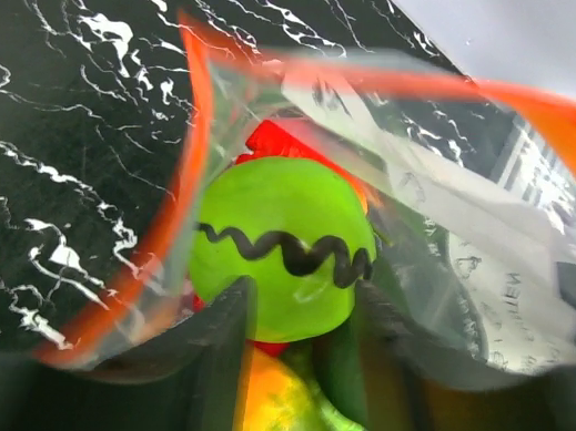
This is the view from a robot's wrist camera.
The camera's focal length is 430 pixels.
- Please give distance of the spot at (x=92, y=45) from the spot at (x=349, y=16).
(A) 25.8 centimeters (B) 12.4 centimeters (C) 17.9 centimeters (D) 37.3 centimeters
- A
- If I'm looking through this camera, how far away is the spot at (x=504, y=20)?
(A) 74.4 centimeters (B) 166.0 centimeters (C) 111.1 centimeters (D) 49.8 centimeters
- D
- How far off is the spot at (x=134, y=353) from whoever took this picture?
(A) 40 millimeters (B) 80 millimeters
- B
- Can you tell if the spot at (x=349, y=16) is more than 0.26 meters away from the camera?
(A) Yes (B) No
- A
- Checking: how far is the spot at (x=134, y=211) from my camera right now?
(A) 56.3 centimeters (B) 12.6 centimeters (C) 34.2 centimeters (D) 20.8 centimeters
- C
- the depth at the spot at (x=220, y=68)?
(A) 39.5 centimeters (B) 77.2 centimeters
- A
